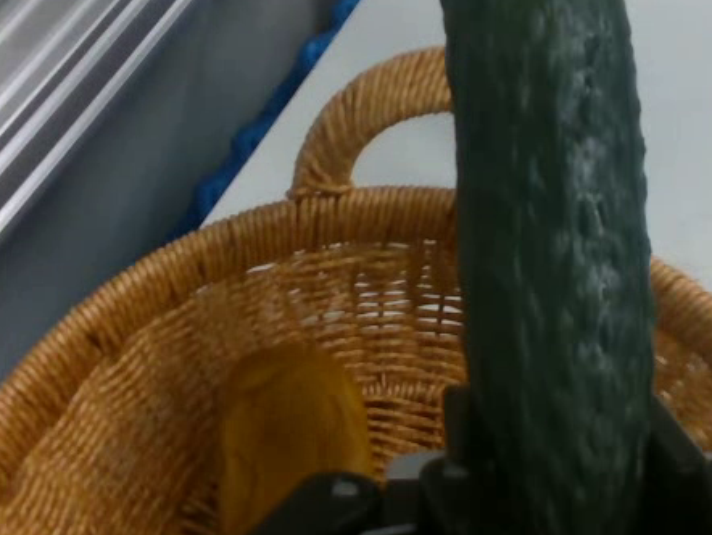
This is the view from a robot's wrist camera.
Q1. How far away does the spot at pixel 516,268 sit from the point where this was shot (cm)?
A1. about 13.6 centimeters

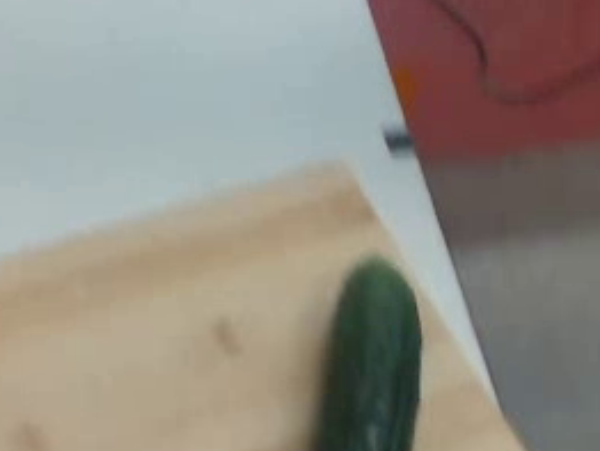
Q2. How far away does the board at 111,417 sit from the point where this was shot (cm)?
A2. about 57.0 centimeters

